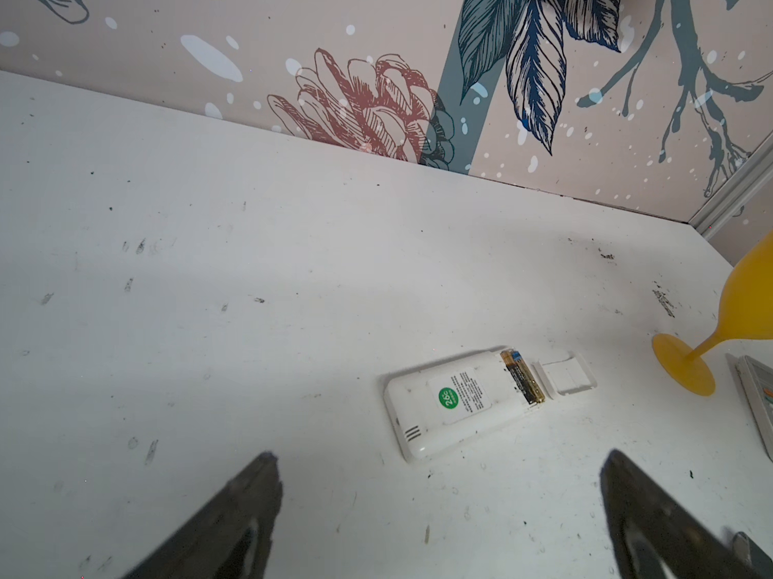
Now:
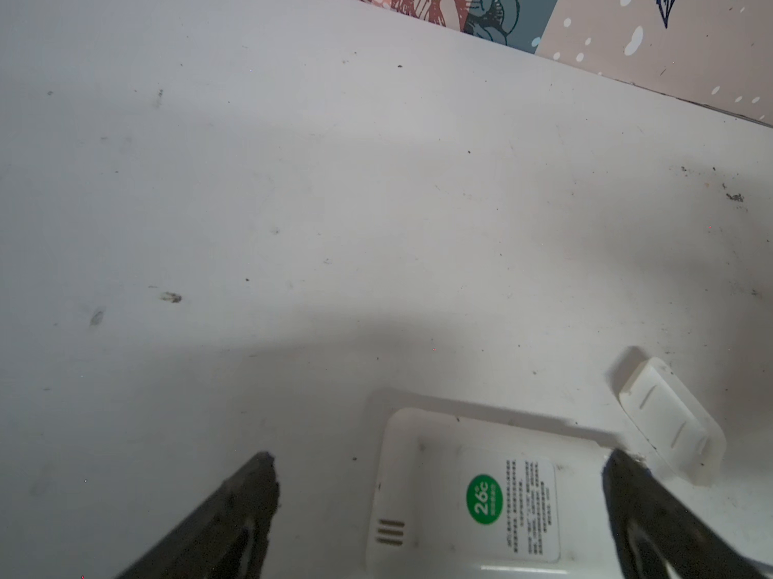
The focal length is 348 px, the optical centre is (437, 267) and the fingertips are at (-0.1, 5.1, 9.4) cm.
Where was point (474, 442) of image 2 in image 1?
[432, 377]
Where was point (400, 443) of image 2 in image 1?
[398, 394]
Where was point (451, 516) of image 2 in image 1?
[437, 411]
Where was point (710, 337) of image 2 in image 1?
[581, 335]
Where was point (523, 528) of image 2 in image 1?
[471, 401]
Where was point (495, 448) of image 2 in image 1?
[443, 375]
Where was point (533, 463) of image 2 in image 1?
[463, 372]
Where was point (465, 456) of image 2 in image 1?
[431, 384]
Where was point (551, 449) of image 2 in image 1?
[469, 363]
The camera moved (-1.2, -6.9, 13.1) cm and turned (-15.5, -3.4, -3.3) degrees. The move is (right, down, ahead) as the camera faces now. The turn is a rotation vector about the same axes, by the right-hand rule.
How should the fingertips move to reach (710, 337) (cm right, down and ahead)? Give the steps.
In image 1: (581, 335)
Lens distortion: small
With the camera's turn undone = (581, 335) rotated by (15.5, 3.4, 3.3) degrees = (601, 249)
Shift in x = 601 - 710 = -109 px
Pixels from centre = 601 - 437 = 164 px
Depth = (focal length × move right - pixels from centre × move ahead) / shift = (348 × (-1.2) - 164 × 13.1) / (-109) = (-417.6 - 2148.4) / (-109) = -2566 / (-109) = 23.5 cm
Right of the camera ≈ 18.5 cm
Down from the camera ≈ 4.5 cm
Offset = (right, down, depth) - fingertips = (18.5, 4.5, 23.5) - (-0.1, 5.1, 9.4) = (18.6, -0.6, 14.1) cm
Between the fingers? no
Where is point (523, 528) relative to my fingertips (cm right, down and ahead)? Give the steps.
In image 1: (471, 401)
Lens distortion: small
With the camera's turn undone = (471, 401) rotated by (15.5, 3.4, 3.3) degrees = (485, 304)
Shift in y = 304 - 528 = -224 px
Pixels from centre = 304 - 267 = 37 px
Depth = (focal length × move down - pixels from centre × move ahead) / shift = (348 × (-6.9) - 37 × 13.1) / (-224) = (-2401.2 - 484.7) / (-224) = -2885.9 / (-224) = 12.9 cm
Right of the camera ≈ 3.2 cm
Down from the camera ≈ 9.1 cm
Offset = (right, down, depth) - fingertips = (3.2, 9.1, 12.9) - (-0.1, 5.1, 9.4) = (3.3, 4.0, 3.5) cm
Between the fingers? no
